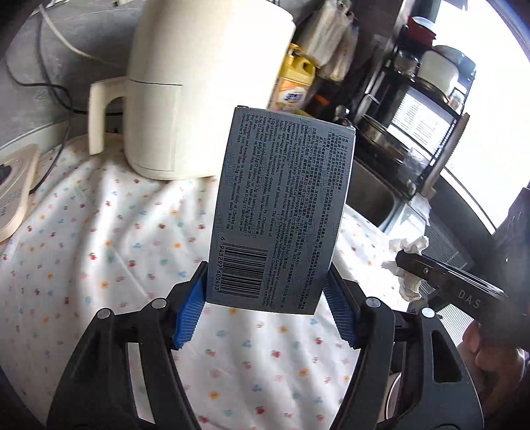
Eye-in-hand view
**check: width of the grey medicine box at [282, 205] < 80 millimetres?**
Yes

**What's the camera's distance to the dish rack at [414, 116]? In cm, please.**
Roughly 59.9 centimetres.

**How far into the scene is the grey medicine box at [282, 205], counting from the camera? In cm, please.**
9.5 centimetres or so.

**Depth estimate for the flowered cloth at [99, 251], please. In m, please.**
Approximately 0.152 metres.

